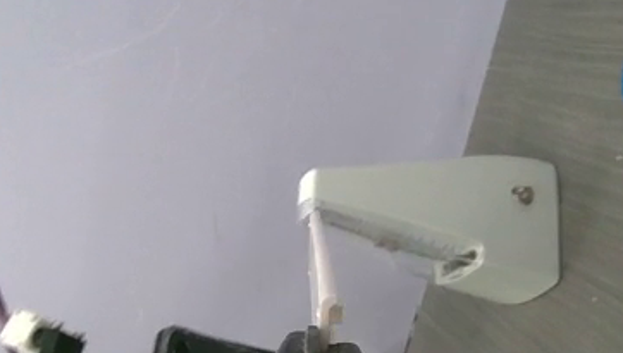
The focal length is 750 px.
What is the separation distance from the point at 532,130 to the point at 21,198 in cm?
49.6

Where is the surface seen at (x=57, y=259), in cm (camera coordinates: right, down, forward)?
(-26.2, 8.7, 77.4)

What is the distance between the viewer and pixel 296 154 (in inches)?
31.71

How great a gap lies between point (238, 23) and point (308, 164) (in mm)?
162

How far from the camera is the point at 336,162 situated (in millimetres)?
817

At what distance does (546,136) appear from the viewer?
2.054 feet

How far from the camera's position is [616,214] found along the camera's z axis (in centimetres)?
51.7

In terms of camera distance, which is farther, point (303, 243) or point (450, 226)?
point (303, 243)

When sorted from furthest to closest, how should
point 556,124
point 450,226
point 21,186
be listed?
point 21,186 → point 556,124 → point 450,226

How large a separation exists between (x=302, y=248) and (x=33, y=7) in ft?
1.178

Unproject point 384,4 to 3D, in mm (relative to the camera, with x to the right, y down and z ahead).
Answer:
(76, -174, 790)

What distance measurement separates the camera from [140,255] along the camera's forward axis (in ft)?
2.596

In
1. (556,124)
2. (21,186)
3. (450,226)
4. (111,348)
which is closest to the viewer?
(450,226)

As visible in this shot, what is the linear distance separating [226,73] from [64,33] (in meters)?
0.156

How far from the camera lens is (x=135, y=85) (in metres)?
0.753

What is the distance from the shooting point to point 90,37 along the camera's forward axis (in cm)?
73.4

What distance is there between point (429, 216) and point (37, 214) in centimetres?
41.7

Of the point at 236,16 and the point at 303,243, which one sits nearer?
the point at 236,16

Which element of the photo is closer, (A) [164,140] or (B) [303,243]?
(A) [164,140]

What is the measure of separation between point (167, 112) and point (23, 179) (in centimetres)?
15.7

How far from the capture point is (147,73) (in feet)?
2.471

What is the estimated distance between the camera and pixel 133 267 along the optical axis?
2.603 feet

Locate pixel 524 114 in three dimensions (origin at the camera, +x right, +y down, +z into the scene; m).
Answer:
(0.189, -0.054, 0.666)
